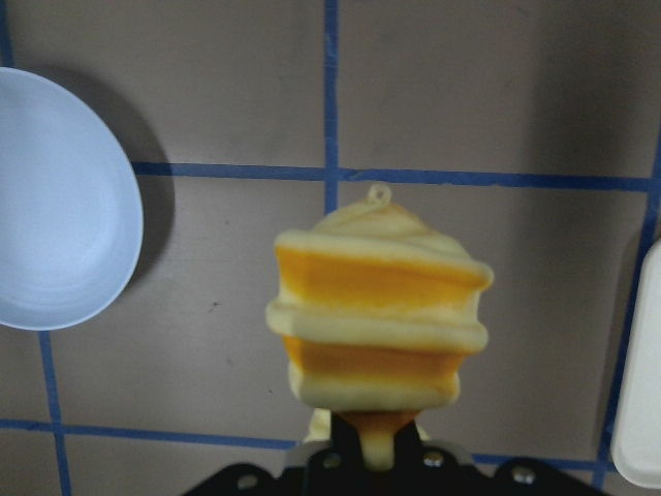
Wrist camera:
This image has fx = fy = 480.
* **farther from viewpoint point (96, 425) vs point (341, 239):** point (96, 425)
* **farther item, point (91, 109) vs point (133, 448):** point (133, 448)
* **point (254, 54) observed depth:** 0.345 m
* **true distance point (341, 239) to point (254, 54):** 0.263 m
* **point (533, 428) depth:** 0.406 m
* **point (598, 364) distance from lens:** 0.387 m
